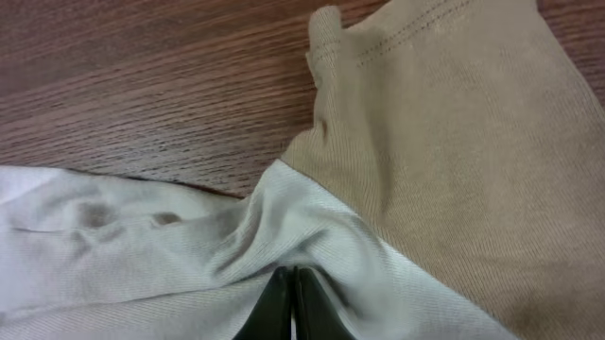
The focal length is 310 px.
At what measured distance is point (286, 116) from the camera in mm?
106

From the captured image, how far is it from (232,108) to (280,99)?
0.02 m

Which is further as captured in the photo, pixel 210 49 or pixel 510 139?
pixel 210 49

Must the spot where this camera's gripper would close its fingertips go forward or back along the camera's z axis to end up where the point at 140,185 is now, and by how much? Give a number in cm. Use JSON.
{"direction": "forward", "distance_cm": 2.2}

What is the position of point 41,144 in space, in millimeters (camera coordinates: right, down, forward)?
(-111, -11, 130)

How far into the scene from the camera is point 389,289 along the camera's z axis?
91 millimetres

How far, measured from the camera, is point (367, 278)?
93 mm

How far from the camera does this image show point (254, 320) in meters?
0.06

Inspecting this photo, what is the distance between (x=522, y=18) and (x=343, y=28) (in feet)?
0.17

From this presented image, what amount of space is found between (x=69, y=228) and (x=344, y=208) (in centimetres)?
11.0

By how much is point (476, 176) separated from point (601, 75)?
4.4cm

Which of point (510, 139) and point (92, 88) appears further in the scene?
point (92, 88)

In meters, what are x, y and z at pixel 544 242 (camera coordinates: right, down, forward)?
(0.067, 0.020, 0.084)

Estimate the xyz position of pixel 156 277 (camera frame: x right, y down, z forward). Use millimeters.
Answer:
(-52, 39, 111)

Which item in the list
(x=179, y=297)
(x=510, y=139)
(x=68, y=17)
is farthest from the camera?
(x=68, y=17)

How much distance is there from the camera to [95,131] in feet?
0.41

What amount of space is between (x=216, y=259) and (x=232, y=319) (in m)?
0.02

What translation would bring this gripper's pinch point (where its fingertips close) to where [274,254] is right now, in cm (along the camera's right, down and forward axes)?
(-0.8, -0.7, 0.5)

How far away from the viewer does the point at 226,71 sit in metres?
0.11

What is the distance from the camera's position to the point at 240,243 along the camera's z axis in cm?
10.4

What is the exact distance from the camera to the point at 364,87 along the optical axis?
9.8 centimetres

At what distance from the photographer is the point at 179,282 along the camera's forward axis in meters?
0.11

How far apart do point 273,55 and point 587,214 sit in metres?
0.10

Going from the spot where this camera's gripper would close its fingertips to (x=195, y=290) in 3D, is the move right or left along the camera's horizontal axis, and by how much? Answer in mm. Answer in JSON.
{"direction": "left", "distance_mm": 37}

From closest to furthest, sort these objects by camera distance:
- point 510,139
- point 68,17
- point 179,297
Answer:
point 510,139, point 179,297, point 68,17

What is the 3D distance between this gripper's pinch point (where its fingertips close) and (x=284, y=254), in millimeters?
10

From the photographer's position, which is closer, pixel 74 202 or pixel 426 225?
pixel 426 225
